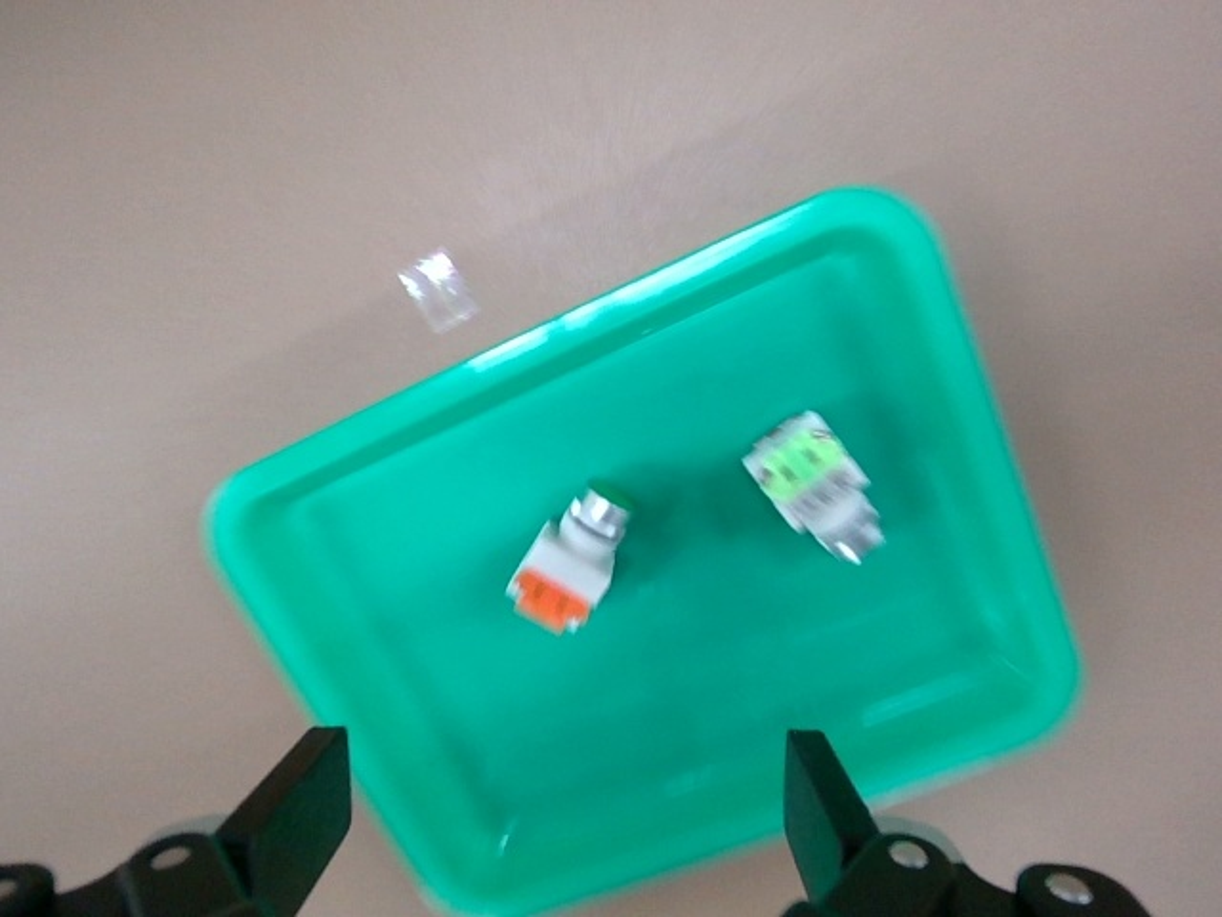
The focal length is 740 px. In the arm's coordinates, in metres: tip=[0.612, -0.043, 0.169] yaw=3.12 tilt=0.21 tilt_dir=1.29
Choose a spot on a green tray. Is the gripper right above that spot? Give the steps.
Green tray: at (541, 768)
Where the gripper would land: (612, 506)
Offset right in the picture ≈ -0.042 m
Offset up in the picture ≈ -0.152 m
Picture right, in the arm's axes = (cos(yaw), sin(yaw)) = (cos(3.12), sin(3.12)) = (-1.000, 0.022)
Picture up, in the arm's axes = (-sin(yaw), cos(yaw)) = (-0.022, -1.000)
Move = offset right × picture right + offset up × picture up = -0.042 × (-1.000, 0.022) + (-0.152) × (-0.022, -1.000) = (0.045, 0.151) m
Goal = tip + move = (0.612, -0.043) + (0.045, 0.151) = (0.657, 0.108) m
Length of the move = √(0.045² + 0.151²) = 0.158 m
Lined up (within 0.02 m)? 0.158 ≥ 0.02, so no
